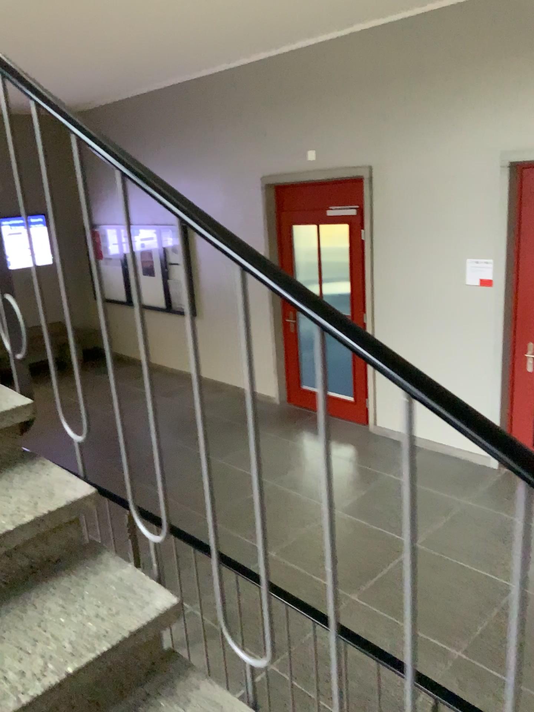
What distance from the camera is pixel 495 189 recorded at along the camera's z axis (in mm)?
4352

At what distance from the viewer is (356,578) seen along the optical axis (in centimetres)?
342

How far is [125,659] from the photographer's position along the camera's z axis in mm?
1206

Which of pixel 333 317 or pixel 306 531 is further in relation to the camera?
pixel 306 531

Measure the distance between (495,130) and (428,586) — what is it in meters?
3.14

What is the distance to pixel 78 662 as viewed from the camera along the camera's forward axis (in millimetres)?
1106

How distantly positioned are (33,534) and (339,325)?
3.04ft

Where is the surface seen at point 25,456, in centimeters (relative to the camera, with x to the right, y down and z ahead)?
(-64, 29, 157)

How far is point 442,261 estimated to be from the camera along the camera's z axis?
4.81 m

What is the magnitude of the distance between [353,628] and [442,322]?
9.00 feet

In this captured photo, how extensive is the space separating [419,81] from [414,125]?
326 mm

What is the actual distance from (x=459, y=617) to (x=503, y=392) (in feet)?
6.54

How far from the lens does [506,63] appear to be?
13.5 ft

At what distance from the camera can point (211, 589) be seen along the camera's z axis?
2.42 m

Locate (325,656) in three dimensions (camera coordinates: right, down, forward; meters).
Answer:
(0.30, 1.54, 2.96)

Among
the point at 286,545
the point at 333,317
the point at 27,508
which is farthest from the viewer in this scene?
the point at 286,545

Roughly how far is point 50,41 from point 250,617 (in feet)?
13.4

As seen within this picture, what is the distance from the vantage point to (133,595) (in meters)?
1.26

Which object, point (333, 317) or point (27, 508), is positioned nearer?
point (333, 317)

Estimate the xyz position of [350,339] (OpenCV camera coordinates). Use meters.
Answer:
(0.11, -0.01, 0.80)

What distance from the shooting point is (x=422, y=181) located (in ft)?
15.7

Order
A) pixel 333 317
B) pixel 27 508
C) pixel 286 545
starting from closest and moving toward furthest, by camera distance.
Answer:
pixel 333 317, pixel 27 508, pixel 286 545
